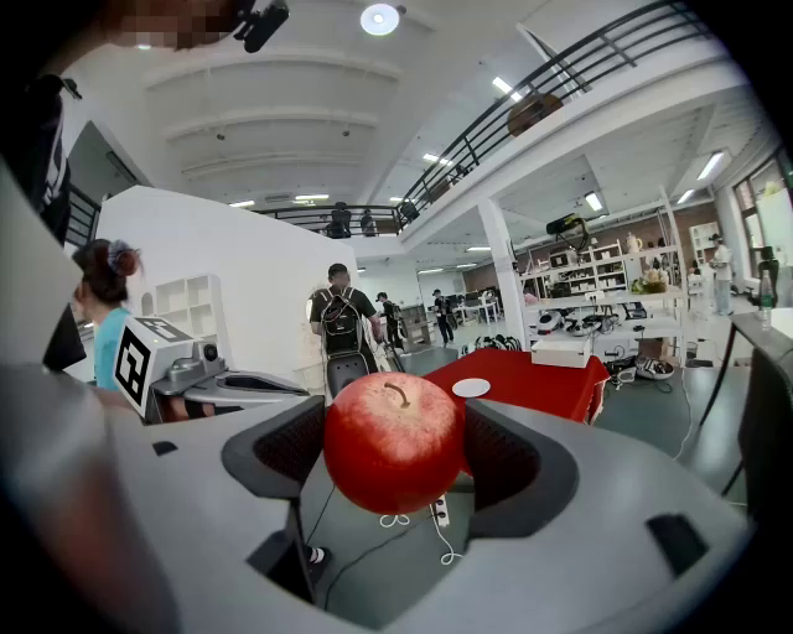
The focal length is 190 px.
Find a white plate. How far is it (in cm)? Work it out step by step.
Position in the image: (471, 388)
Opposite edges: (452, 388), (490, 388)
Size in the image = 490 - 452 = 38 px
Actual size ≈ 15.5 cm
Depth = focal length × actual size / size in the image = 190 × 15.5 / 38 = 77.5 cm
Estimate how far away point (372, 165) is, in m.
4.831
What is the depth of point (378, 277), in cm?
550.4
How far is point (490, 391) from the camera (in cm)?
66.4
